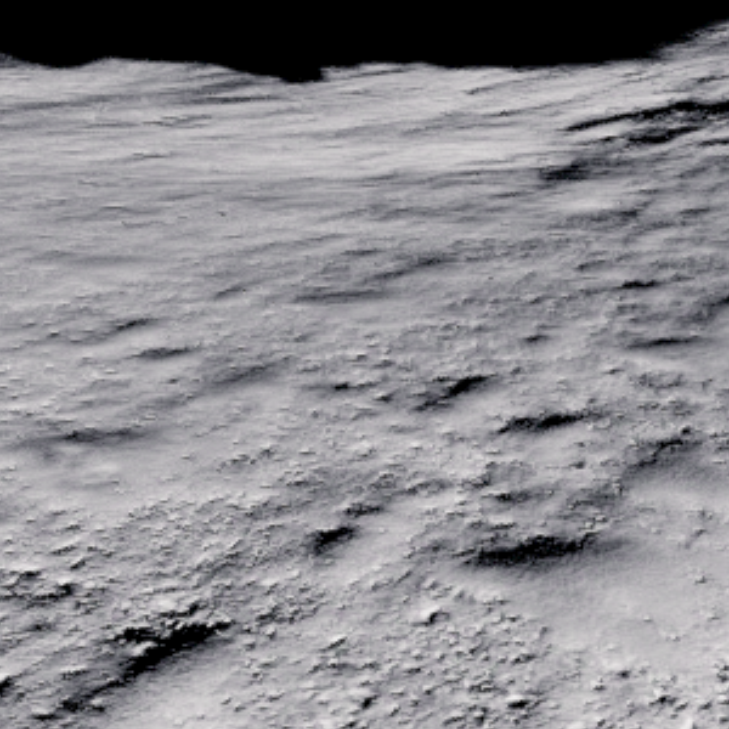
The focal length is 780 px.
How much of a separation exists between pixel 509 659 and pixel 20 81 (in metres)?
37.1

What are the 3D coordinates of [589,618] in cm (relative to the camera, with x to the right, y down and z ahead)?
(134, 150, 431)

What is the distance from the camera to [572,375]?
7.69m

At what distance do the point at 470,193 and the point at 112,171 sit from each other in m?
7.95

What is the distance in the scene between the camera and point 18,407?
301 inches

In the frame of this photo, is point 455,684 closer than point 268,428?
Yes

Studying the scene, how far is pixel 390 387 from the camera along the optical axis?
769 centimetres

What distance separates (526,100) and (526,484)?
2023 centimetres

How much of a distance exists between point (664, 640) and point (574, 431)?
2737mm

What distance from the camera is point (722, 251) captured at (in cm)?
1108

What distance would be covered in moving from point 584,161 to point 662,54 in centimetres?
1287

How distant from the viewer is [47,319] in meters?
9.92

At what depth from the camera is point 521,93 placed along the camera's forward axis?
83.0 feet

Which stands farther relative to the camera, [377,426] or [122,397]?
[122,397]

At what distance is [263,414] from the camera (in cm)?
730

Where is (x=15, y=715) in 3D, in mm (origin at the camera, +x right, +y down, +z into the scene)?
(-1753, 1789, 3932)

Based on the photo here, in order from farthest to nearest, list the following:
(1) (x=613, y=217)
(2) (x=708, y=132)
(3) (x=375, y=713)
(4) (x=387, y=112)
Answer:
(4) (x=387, y=112)
(2) (x=708, y=132)
(1) (x=613, y=217)
(3) (x=375, y=713)

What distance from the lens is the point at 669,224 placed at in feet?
41.2

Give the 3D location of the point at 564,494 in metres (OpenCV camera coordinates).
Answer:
(1.53, 0.99, 5.69)

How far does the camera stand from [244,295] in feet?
34.3

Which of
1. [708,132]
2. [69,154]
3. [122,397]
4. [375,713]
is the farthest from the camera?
[69,154]

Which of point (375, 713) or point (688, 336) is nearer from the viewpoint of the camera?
point (375, 713)

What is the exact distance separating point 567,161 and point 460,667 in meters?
15.1
